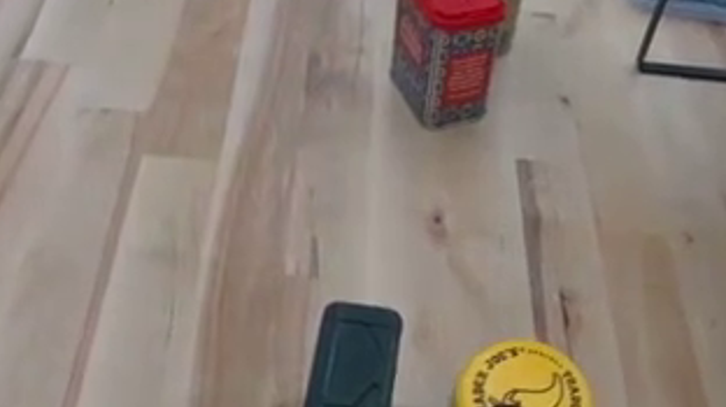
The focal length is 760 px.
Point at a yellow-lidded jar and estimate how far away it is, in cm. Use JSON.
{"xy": [520, 375], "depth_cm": 26.1}
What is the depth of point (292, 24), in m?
0.52
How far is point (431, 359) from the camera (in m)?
0.39
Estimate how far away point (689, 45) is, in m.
0.57
